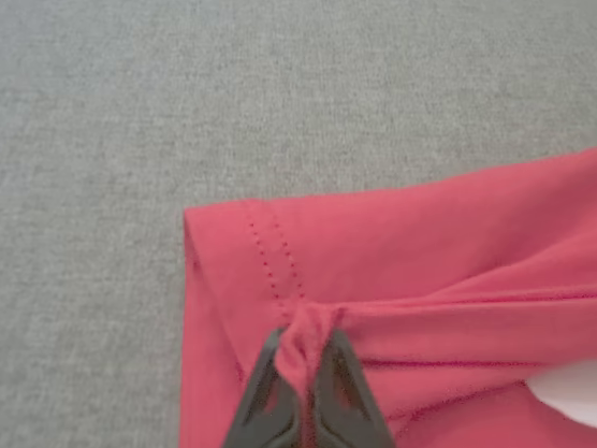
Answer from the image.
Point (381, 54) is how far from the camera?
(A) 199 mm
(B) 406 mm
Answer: A
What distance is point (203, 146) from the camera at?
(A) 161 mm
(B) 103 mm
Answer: A
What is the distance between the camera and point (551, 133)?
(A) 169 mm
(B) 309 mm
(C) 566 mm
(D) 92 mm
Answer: A
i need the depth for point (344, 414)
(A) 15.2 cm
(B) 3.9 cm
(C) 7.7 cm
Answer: C
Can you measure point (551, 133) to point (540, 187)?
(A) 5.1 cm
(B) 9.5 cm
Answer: A
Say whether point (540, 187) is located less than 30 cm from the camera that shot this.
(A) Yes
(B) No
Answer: A
